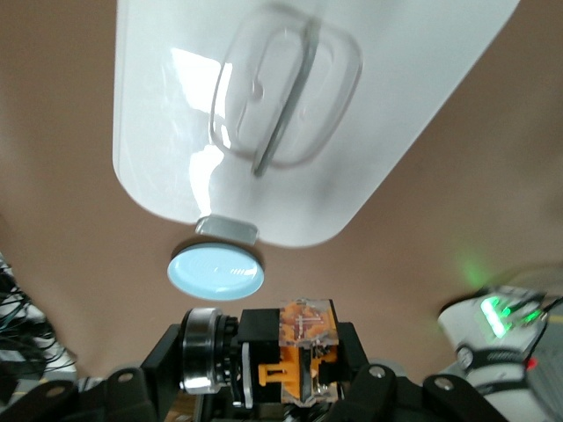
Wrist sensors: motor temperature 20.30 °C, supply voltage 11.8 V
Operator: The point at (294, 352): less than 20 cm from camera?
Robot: Yep.
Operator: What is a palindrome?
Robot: A palindrome is a word or phrase that reads the same forwards and backwards.
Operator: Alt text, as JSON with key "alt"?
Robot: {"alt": "Wrist camera view of a white plastic lid with a grey handle and a light blue disc on a brown surface"}
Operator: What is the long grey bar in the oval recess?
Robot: A handle
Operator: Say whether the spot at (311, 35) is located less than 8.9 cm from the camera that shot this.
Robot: Nope.
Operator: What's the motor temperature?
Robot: The motor temperature is 20.30 °C.
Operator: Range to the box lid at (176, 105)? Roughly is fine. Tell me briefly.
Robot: About 26 cm.
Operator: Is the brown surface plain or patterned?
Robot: Plain
